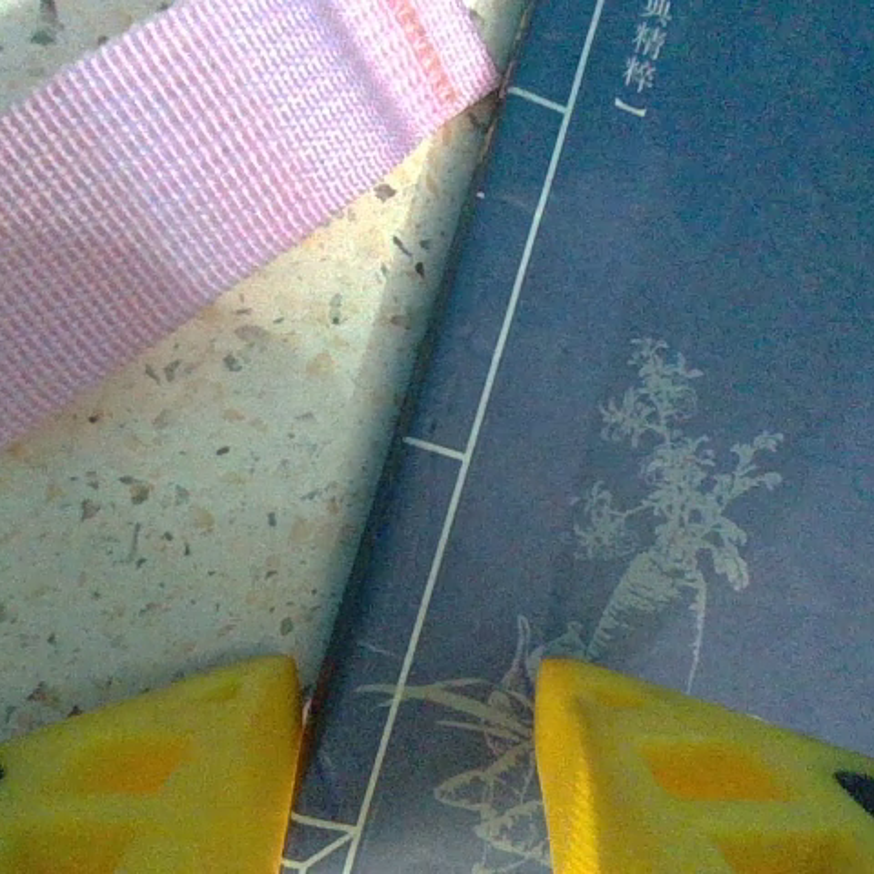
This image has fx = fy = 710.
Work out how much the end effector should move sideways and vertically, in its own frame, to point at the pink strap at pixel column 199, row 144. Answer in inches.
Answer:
The gripper should go 0.9in left and 2.6in up.
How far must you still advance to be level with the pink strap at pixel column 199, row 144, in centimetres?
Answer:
1.3cm in the pointing direction.
